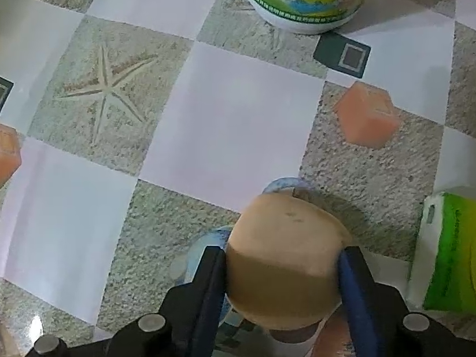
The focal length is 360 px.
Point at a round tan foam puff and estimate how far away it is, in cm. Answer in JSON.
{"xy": [283, 265], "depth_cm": 11.4}
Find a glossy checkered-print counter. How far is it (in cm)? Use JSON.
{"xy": [211, 121], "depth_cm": 14.6}
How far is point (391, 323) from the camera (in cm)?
7.8
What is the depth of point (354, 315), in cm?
9.3
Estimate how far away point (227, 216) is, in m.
0.139
